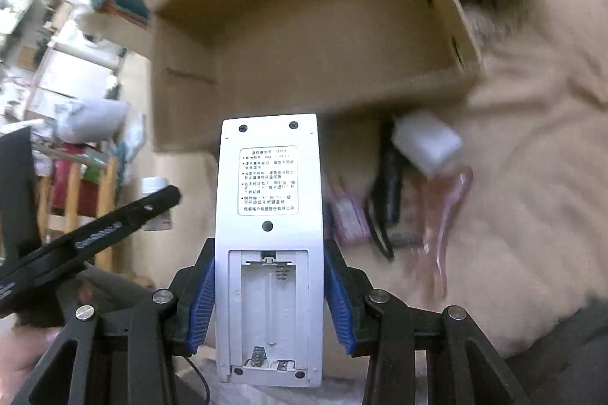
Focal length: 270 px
To grasp the white remote control at x=269, y=233, the gripper must open about 4.4 centimeters.
Given the white charger block at x=426, y=142 and the white remote control at x=269, y=233, the farther one from the lens is the white charger block.
From where the picture was taken, the pink packet at x=348, y=216 is about 21.3 centimeters away.
